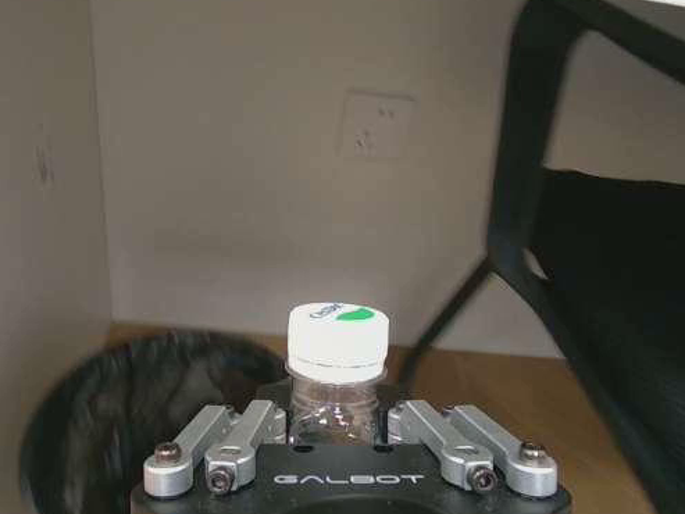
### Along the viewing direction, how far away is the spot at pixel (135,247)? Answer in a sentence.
From where the picture was taken, the spot at pixel (135,247) is about 805 millimeters away.

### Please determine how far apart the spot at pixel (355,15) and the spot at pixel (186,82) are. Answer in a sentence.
Between the spot at pixel (355,15) and the spot at pixel (186,82), the distance is 220 millimeters.

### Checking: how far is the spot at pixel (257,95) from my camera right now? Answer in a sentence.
The scene depth at the spot at pixel (257,95) is 685 millimeters.

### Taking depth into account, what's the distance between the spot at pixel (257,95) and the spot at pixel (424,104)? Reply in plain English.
Straight-line distance, the spot at pixel (257,95) to the spot at pixel (424,104): 219 millimeters.

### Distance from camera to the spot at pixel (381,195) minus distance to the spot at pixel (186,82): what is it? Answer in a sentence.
Relative to the spot at pixel (186,82), the spot at pixel (381,195) is further back by 133 millimeters.

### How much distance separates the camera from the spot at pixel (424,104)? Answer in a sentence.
From where the picture was taken, the spot at pixel (424,104) is about 729 millimeters away.

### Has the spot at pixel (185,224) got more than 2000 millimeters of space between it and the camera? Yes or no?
No

